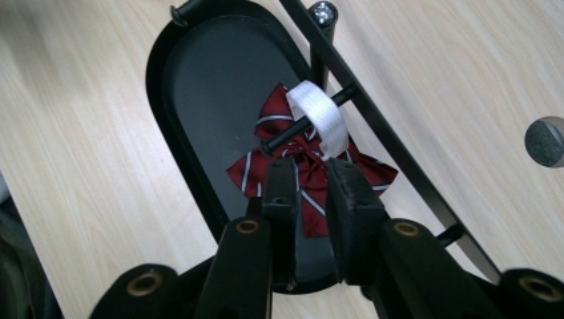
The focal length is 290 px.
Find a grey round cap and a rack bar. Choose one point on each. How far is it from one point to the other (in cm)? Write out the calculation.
Grey round cap: pixel (546, 141), depth ≈ 27.2 cm
Rack bar: pixel (391, 140), depth ≈ 10.8 cm
Difference across the image ≈ 21.0 cm
Depth difference = 27.2 − 10.8 = 16.4 cm
Straight-line distance = √(difference across the image² + depth difference²) = √(21.0² + 16.4²) = 26.6 cm
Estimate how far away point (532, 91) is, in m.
0.277
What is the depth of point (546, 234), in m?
0.266
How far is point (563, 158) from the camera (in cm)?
27.0
